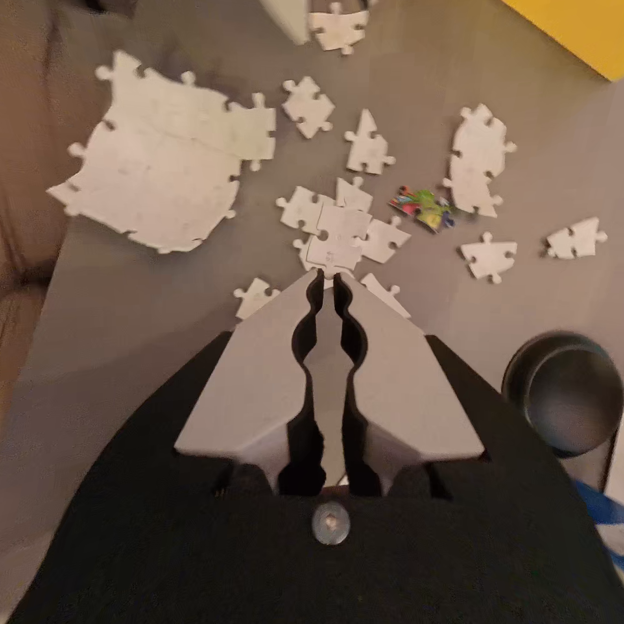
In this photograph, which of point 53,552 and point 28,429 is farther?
point 28,429

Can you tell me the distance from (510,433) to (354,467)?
0.17 m

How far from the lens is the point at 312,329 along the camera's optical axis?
10.5 centimetres

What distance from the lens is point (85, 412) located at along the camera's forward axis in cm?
21.1

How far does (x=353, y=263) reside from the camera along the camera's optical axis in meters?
0.21

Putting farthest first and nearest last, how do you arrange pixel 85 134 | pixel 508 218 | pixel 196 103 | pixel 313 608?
pixel 85 134, pixel 508 218, pixel 196 103, pixel 313 608

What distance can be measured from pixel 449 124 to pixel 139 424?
251 millimetres

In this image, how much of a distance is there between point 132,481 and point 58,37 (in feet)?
1.11

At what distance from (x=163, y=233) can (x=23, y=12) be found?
0.719 feet

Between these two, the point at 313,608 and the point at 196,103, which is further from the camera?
the point at 196,103

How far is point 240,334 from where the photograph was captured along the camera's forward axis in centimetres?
9.6

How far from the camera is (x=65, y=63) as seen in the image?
246 millimetres

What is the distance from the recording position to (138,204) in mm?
194

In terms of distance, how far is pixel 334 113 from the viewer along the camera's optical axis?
0.697 feet

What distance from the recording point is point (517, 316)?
220mm

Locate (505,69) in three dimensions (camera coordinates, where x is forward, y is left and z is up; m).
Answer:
(0.215, -0.140, 0.174)

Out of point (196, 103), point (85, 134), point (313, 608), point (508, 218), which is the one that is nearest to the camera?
point (313, 608)

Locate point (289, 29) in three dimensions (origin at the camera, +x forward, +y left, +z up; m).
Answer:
(0.148, 0.010, 0.134)

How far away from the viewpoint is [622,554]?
0.15 m

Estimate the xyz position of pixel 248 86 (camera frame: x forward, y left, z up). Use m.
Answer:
(0.210, 0.041, 0.150)

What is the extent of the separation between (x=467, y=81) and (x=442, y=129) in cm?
3.9

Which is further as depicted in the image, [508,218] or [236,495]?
[508,218]

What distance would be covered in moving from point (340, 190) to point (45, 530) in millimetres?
286
